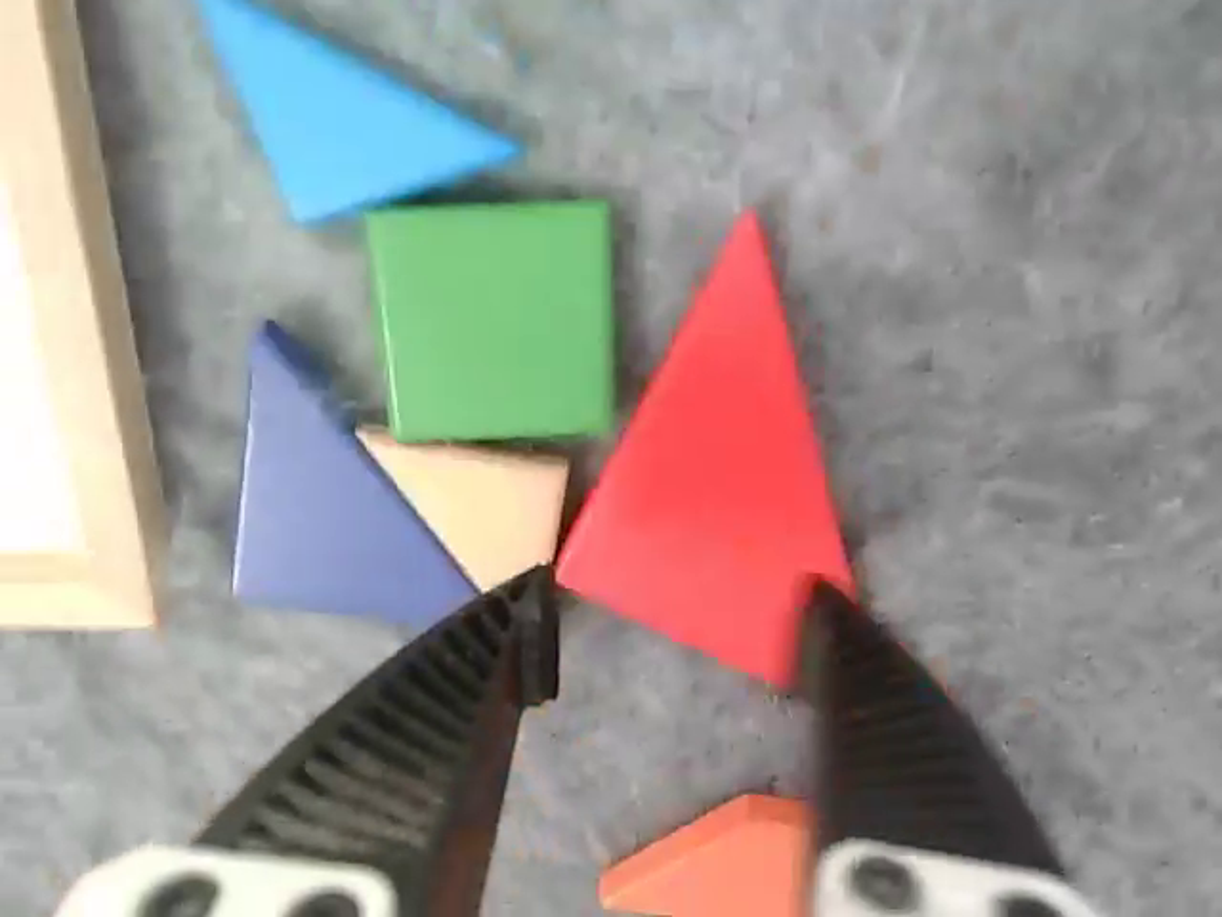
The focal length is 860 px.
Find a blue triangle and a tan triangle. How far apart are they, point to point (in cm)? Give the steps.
Blue triangle: at (342, 127), depth ≈ 11.9 cm
Tan triangle: at (478, 507), depth ≈ 14.0 cm
Difference in the image plane ≈ 5.6 cm
Depth difference = 14.0 - 11.9 = 2.1 cm
Straight-line distance = √(difference in the image plane² + depth difference²) = √(5.6² + 2.1²) = 6.0 cm
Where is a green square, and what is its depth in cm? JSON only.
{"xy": [495, 319], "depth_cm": 12.9}
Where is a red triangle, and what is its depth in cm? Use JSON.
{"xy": [715, 480], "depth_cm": 13.5}
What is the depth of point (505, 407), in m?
0.133
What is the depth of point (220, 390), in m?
0.141
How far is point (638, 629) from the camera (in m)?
0.158
